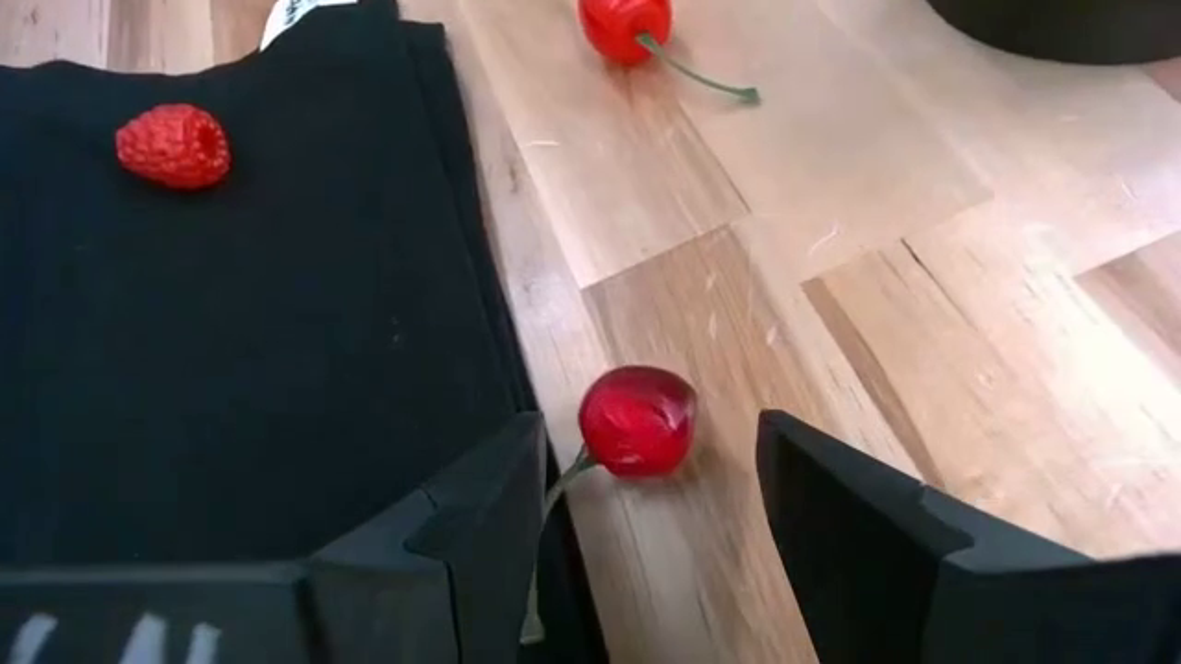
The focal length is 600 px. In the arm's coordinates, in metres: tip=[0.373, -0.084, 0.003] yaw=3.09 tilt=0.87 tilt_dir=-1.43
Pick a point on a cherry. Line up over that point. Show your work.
Cherry: pixel (635, 419)
Where the gripper would land: (660, 435)
Offset right in the picture ≈ -0.004 m
Offset up in the picture ≈ 0.002 m
Picture right, in the arm's axes = (cos(yaw), sin(yaw)) = (cos(3.09), sin(3.09)) = (-0.999, 0.052)
Picture up, in the arm's axes = (-sin(yaw), cos(yaw)) = (-0.052, -0.999)
Move = offset right · picture right + offset up · picture up = -0.004 · (-0.999, 0.052) + 0.002 · (-0.052, -0.999) = (0.004, -0.002) m
Target = tip + move = (0.373, -0.084) + (0.004, -0.002) = (0.377, -0.086) m
Distance to move = √(0.004² + (-0.002)²) = 0.004 m
Lined up before moving (within 0.02 m)? 0.004 < 0.02, so yes
